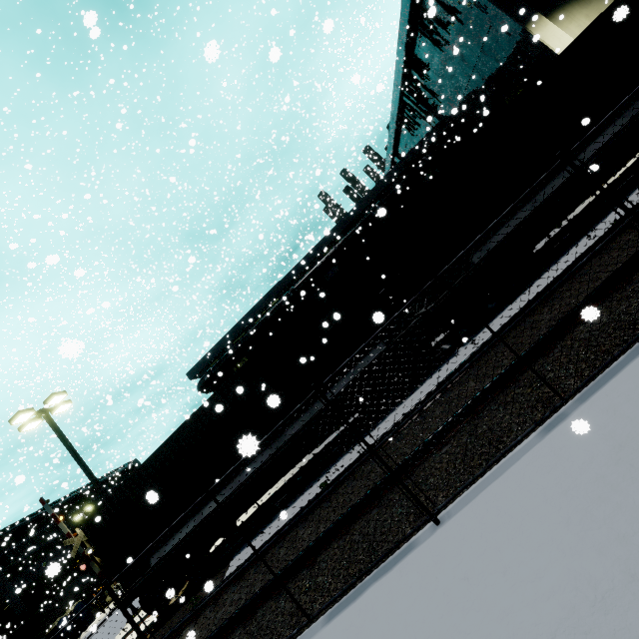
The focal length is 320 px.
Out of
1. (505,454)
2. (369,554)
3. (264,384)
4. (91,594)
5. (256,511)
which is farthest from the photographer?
(91,594)

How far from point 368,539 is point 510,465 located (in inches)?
89.4

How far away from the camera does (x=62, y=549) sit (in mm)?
40625

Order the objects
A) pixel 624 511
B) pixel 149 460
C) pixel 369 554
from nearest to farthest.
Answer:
pixel 624 511
pixel 369 554
pixel 149 460

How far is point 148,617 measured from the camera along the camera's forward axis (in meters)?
12.5

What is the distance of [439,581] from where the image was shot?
313 centimetres

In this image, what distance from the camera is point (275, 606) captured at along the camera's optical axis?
5.01 metres

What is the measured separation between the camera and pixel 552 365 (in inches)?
177

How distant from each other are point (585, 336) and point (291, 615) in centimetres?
573

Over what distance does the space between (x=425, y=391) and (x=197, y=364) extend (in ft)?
79.4

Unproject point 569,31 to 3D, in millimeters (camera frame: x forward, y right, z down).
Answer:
(16391, 12831, -14777)

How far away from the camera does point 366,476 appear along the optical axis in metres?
6.59

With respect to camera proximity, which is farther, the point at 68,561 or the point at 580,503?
the point at 68,561

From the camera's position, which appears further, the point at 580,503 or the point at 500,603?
the point at 580,503

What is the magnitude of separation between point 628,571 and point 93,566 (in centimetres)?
2184

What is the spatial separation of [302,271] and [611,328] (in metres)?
24.2

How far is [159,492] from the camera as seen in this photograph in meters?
10.3

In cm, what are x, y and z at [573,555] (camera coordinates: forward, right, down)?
(235, 187, 174)

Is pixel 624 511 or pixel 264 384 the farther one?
pixel 264 384

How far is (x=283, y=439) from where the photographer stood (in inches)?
377

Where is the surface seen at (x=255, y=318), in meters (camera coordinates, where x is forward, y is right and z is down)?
(28.02, -5.65, -0.13)

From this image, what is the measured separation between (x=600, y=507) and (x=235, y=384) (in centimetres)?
897

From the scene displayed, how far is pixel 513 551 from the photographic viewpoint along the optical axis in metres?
2.76
